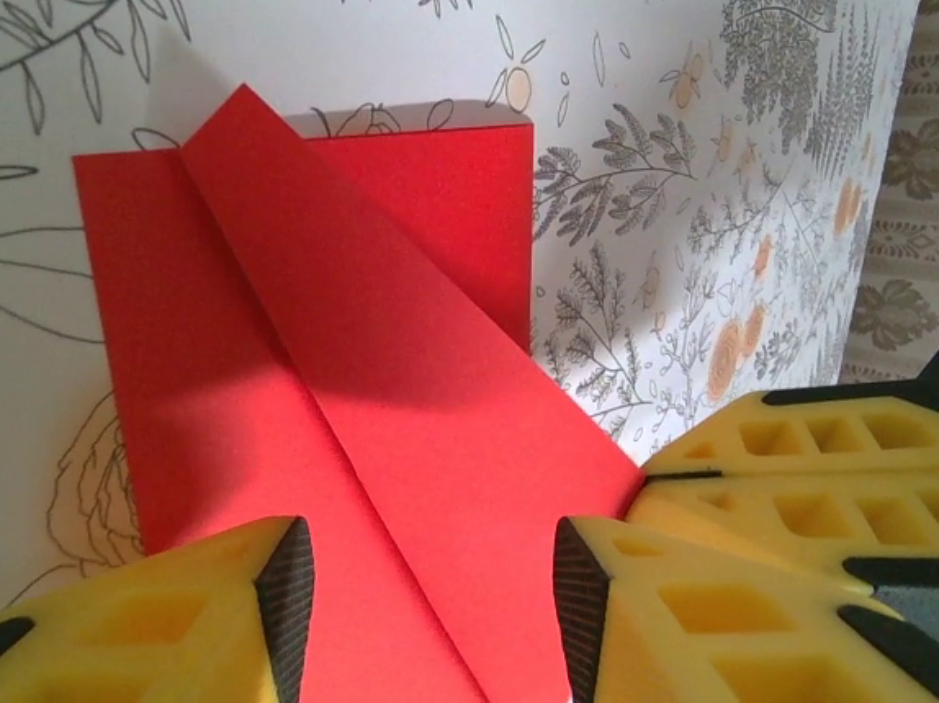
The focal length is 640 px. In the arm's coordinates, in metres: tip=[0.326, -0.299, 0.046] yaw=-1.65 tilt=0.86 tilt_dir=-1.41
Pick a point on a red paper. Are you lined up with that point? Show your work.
Red paper: pixel (383, 393)
Going straight down, the gripper lands at: (312, 481)
Gap right in the picture ≈ 0.008 m
Gap up in the picture ≈ 0.017 m
Picture right, in the arm's axes = (cos(yaw), sin(yaw)) = (cos(-1.65), sin(-1.65)) = (-0.079, -0.997)
Picture up, in the arm's axes = (-sin(yaw), cos(yaw)) = (0.997, -0.079)
Move = gap right · picture right + gap up · picture up = 0.008 · (-0.079, -0.997) + 0.017 · (0.997, -0.079) = (0.016, -0.009) m
New position = tip + move = (0.326, -0.299) + (0.016, -0.009) = (0.342, -0.308) m
Distance to move = √(0.016² + (-0.009)²) = 0.018 m
Lined up (within 0.02 m)? 0.018 < 0.02, so yes
